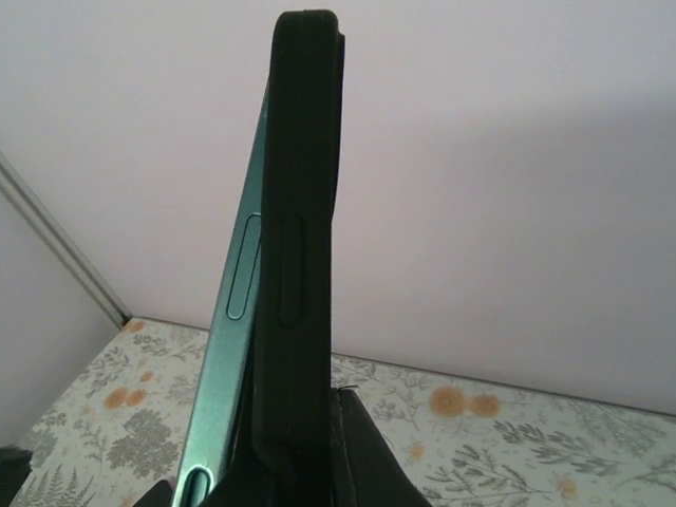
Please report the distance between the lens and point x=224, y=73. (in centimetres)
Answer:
Looks like 39.8 cm.
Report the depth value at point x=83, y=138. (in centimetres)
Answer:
55.0 cm.
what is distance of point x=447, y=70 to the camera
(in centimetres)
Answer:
Around 31.8 cm.
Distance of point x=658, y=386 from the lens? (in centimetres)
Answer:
Around 42.9 cm.
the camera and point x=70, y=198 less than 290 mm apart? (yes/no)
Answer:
no
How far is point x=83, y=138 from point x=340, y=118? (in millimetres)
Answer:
580 mm
